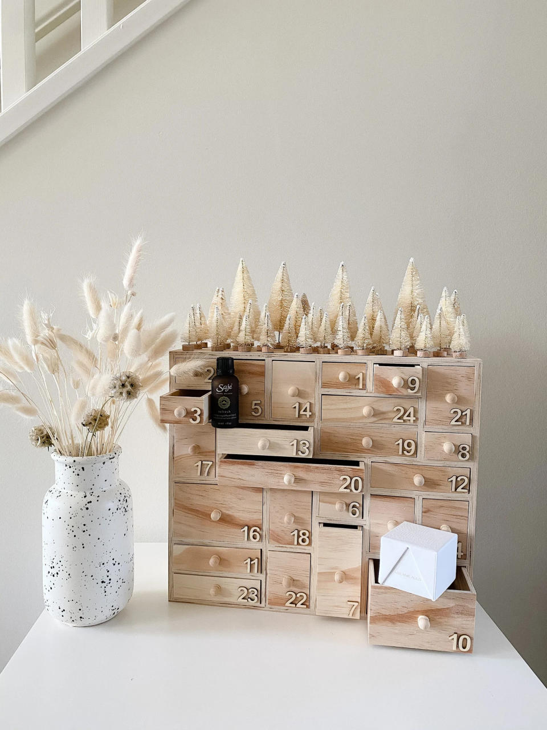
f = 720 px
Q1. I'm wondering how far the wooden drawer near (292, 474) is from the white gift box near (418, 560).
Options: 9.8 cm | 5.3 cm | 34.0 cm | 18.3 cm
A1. 18.3 cm

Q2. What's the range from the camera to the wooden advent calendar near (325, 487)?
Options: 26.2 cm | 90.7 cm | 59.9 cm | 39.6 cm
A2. 90.7 cm

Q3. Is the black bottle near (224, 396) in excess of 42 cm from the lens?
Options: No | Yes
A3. Yes

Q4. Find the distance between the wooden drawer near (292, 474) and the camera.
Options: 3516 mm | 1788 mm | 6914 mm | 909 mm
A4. 909 mm

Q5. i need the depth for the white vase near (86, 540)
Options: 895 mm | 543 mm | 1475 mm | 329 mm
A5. 895 mm

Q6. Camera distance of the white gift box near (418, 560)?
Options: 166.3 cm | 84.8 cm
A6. 84.8 cm

